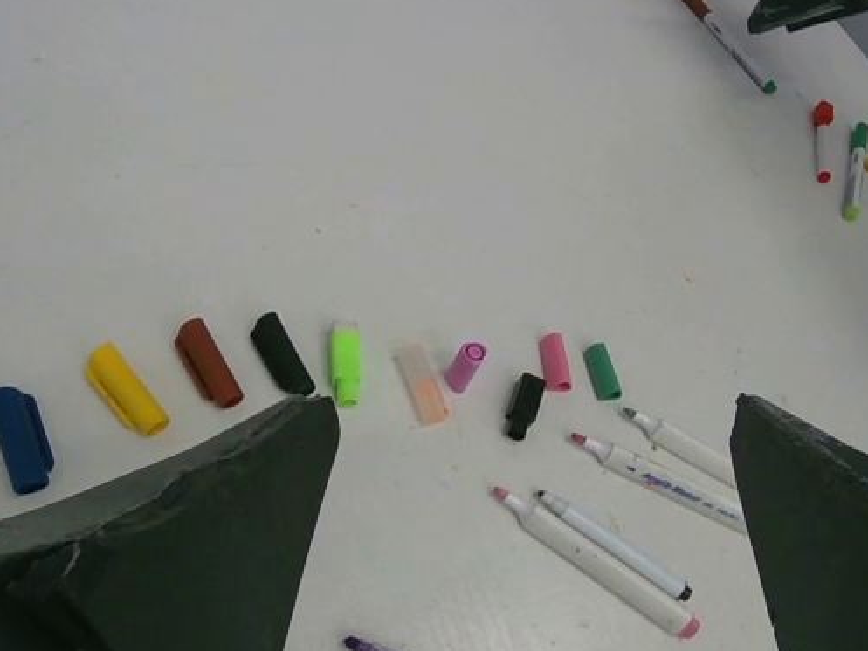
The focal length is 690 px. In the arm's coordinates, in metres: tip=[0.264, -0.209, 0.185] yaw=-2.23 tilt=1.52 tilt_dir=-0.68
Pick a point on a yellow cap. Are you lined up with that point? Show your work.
Yellow cap: pixel (117, 384)
Spot straight below the gripper: (375, 602)
Offset right in the picture ≈ -0.116 m
Offset up in the picture ≈ 0.068 m
Picture right, in the arm's axes = (cos(yaw), sin(yaw)) = (cos(-2.23), sin(-2.23)) = (-0.612, -0.790)
Picture up, in the arm's axes = (-sin(yaw), cos(yaw)) = (0.790, -0.612)
Move = offset right × picture right + offset up × picture up = -0.116 × (-0.612, -0.790) + 0.068 × (0.790, -0.612) = (0.125, 0.050) m
Target = tip + move = (0.264, -0.209) + (0.125, 0.050) = (0.389, -0.159) m
Distance to move = √(0.125² + 0.050²) = 0.135 m
Lined up (within 0.02 m)? 0.135 ≥ 0.02, so no
